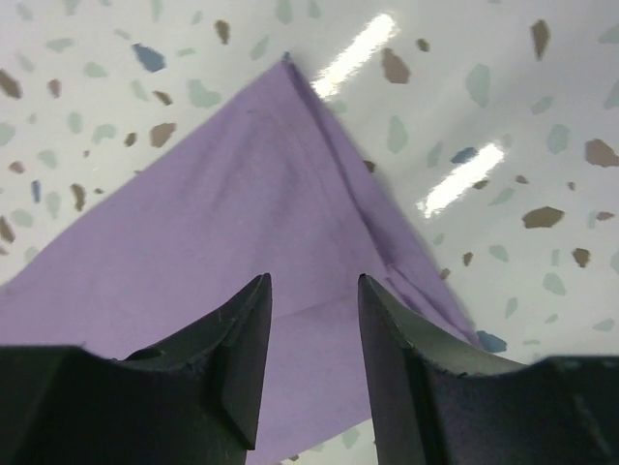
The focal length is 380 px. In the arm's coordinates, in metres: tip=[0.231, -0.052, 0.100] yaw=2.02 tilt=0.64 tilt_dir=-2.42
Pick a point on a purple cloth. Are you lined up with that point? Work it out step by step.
Purple cloth: at (269, 191)
Where the gripper would land, going straight down: (344, 230)
Gap right in the image ≈ -0.046 m
Gap up in the image ≈ 0.023 m
Image right, in the arm's axes = (cos(yaw), sin(yaw)) = (cos(2.02), sin(2.02)) = (-0.434, 0.901)
Image up, in the arm's axes = (-sin(yaw), cos(yaw)) = (-0.901, -0.434)
Move = gap right × image right + gap up × image up = -0.046 × (-0.434, 0.901) + 0.023 × (-0.901, -0.434) = (-0.001, -0.051) m
Goal = tip + move = (0.231, -0.052) + (-0.001, -0.051) = (0.230, -0.103) m
Distance to move = √((-0.001)² + (-0.051)²) = 0.051 m
Lined up (within 0.02 m)? 0.051 ≥ 0.02, so no
